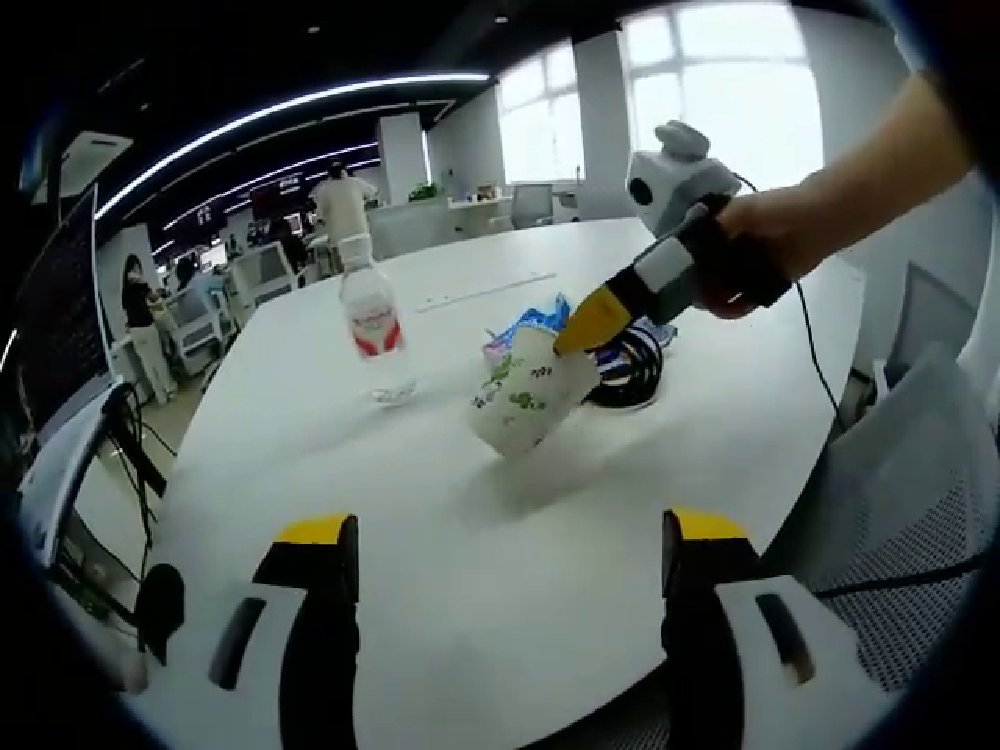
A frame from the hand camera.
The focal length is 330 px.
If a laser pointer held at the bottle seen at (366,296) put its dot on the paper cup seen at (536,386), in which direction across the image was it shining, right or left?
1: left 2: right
2: right
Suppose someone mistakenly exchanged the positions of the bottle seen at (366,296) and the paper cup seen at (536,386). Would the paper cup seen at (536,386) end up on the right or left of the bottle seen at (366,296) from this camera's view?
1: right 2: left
2: left
